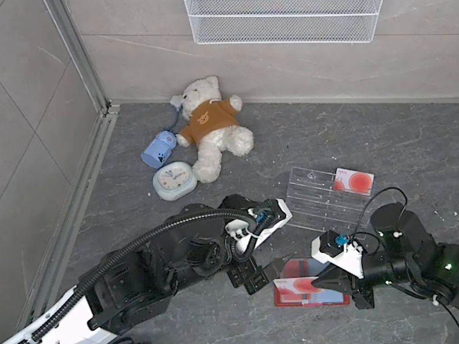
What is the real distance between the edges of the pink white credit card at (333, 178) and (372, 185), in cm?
9.1
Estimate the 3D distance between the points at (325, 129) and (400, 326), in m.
0.548
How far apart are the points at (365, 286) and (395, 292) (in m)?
0.252
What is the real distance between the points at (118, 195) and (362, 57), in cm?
76.0
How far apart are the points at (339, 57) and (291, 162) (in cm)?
33.0
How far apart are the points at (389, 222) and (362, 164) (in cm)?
49.4
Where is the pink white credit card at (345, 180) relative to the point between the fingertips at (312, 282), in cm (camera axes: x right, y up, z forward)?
9.6, 16.1, 21.7
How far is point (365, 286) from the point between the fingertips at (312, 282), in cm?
10.4
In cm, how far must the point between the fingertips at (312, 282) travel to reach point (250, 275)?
20.6
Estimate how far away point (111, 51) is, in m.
1.126
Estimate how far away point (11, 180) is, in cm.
85.0
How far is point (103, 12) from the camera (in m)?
1.035
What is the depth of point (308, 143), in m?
1.136
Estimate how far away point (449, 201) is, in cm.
102.1
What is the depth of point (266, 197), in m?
1.020
